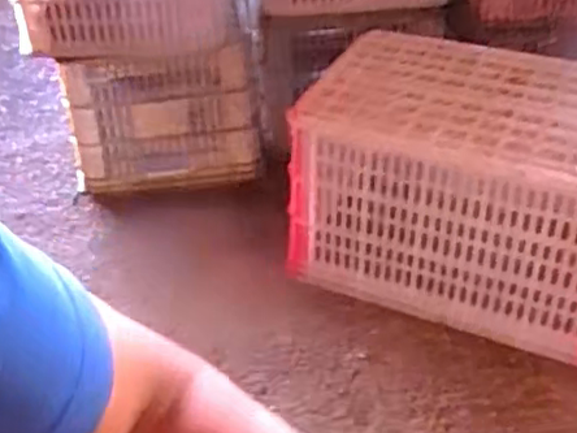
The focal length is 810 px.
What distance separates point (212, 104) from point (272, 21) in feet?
0.77

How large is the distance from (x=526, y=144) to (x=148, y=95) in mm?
644

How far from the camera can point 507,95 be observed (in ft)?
3.92

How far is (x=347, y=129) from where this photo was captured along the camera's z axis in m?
1.15

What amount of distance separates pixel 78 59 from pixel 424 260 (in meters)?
0.64

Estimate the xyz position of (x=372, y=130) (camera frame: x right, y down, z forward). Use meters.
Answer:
(0.118, -0.121, 1.149)

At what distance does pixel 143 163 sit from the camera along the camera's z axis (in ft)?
4.82

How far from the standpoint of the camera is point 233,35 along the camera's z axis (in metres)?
1.41

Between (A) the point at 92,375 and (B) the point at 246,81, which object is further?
(B) the point at 246,81

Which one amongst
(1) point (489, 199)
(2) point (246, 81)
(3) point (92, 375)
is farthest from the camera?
(2) point (246, 81)

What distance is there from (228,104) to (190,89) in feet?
0.24

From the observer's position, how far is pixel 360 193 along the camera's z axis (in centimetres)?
115.8

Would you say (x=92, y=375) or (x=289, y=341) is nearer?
(x=92, y=375)

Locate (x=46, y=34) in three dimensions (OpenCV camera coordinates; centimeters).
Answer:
(-39.0, -29.3, 127.8)

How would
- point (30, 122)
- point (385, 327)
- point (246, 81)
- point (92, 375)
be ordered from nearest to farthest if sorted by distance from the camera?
point (92, 375) → point (385, 327) → point (246, 81) → point (30, 122)

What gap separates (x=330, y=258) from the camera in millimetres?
1240

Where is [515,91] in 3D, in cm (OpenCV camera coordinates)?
(32.8, -18.1, 119.3)

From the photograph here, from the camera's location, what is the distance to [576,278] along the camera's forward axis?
1.08m

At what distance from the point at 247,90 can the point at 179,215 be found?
281 mm

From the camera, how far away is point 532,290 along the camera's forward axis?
44.25 inches

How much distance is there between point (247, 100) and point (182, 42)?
0.557 ft

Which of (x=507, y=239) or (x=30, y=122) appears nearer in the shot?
(x=507, y=239)

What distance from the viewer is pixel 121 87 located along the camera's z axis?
134.1 centimetres
